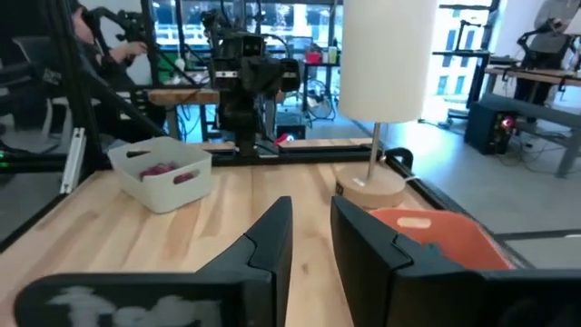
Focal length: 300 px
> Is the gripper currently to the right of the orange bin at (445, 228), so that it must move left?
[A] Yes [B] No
B
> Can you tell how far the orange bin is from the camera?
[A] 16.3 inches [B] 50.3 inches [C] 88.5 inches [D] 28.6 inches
A
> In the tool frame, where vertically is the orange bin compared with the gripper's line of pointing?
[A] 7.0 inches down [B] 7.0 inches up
A
